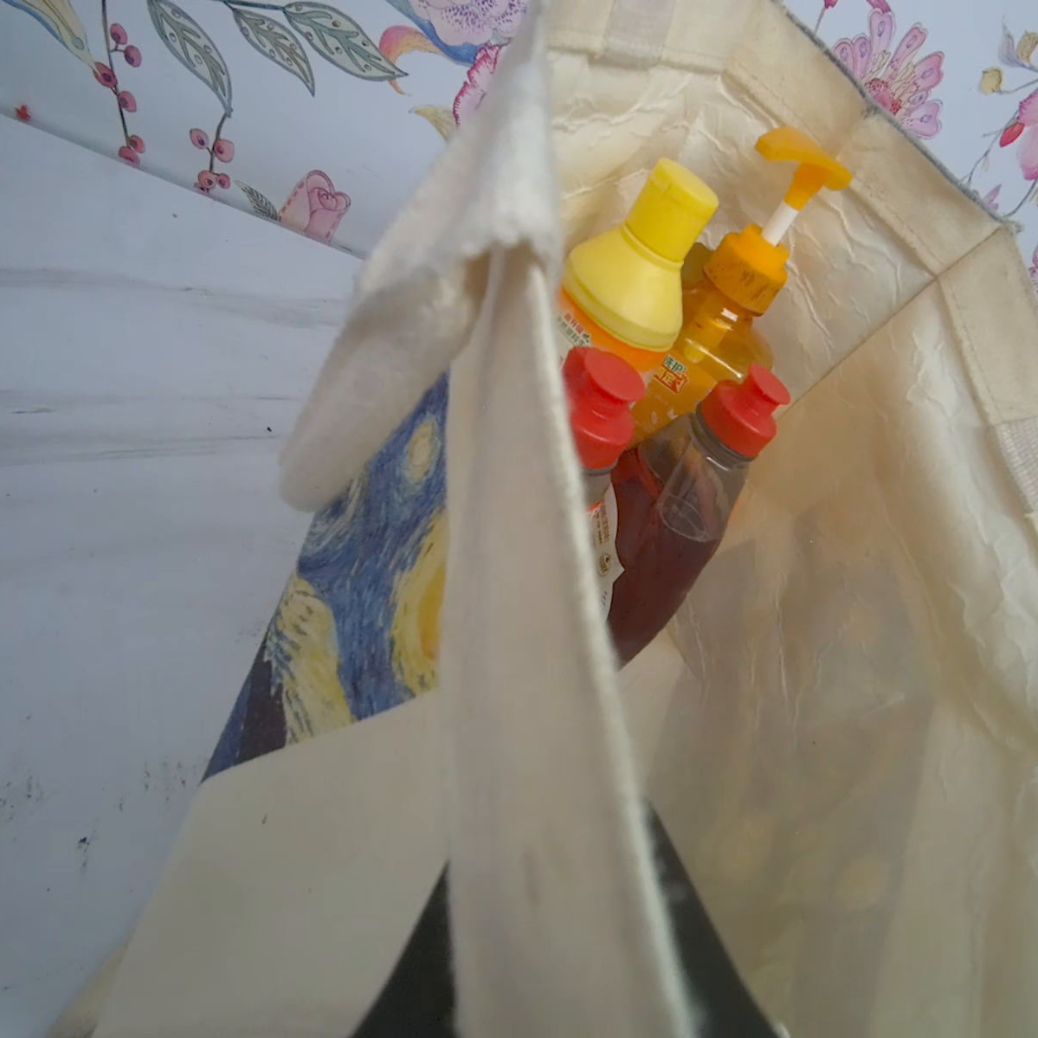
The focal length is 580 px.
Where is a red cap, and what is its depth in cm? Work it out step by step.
Pixel: (738, 409)
Edges: (718, 438), (778, 378)
Size in the image = √((778 - 718)² + (438 - 378)²) = 85 px
True size ≈ 3.1 cm
Distance from the camera = focal length · true size / size in the image = 580 · 3.1 / 85 = 21.2 cm
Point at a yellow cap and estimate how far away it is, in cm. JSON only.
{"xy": [622, 279], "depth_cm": 21.5}
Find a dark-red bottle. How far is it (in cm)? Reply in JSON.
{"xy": [680, 478], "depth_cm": 23.2}
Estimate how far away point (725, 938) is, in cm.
23.3
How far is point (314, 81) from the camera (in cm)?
46.2
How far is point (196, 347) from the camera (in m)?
0.375
